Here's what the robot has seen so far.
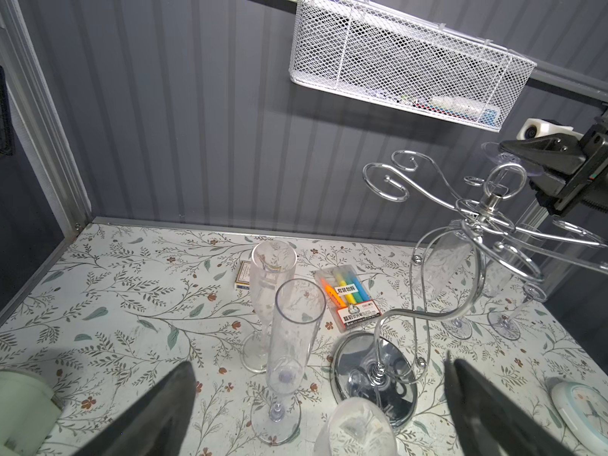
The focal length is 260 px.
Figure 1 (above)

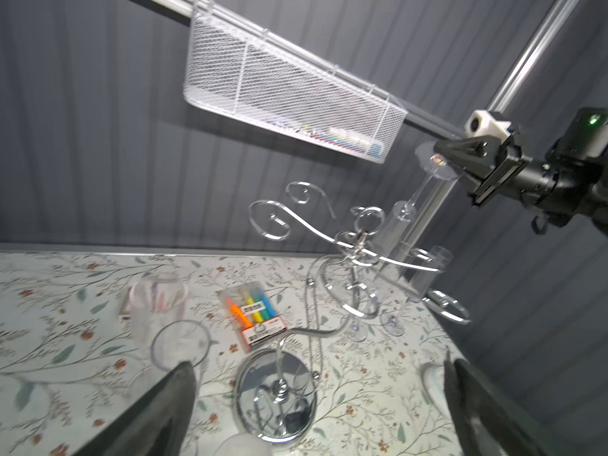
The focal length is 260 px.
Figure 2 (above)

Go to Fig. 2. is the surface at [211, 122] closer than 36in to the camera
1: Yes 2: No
1
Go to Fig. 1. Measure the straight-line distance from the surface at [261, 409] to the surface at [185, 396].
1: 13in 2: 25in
1
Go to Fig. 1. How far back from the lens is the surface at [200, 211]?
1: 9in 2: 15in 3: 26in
3
